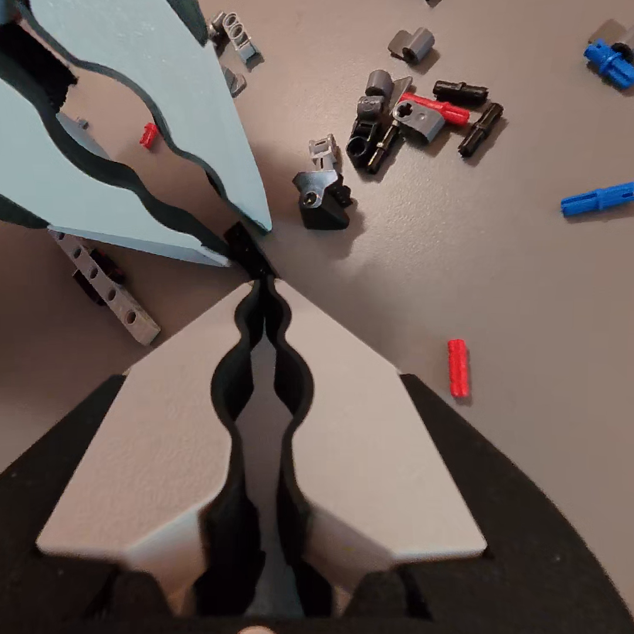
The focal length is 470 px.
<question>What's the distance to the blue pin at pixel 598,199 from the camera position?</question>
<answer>around 13.1 centimetres</answer>
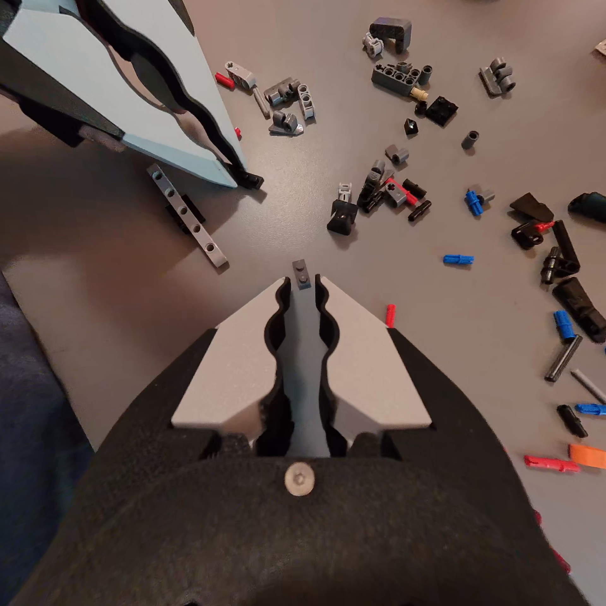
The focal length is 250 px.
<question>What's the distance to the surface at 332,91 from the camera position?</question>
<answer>around 18.6 centimetres</answer>
